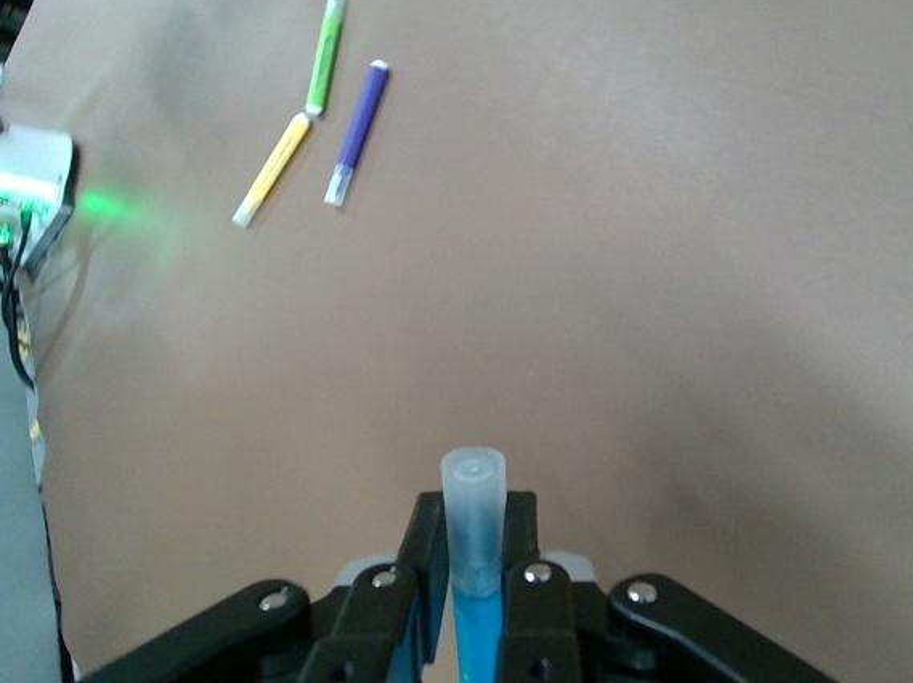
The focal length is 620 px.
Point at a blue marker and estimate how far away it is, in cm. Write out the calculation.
Position in the image: (376, 80)
Opposite edges: (332, 203), (382, 61)
Apparent size = sqrt((382 - 332)^2 + (203 - 61)^2) = 151 px
Real size ≈ 13.3 cm
Depth = focal length * real size / apparent size = 620 * 13.3 / 151 = 54.6 cm
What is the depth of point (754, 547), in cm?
30.2
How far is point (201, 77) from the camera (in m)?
0.776
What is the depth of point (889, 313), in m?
0.289
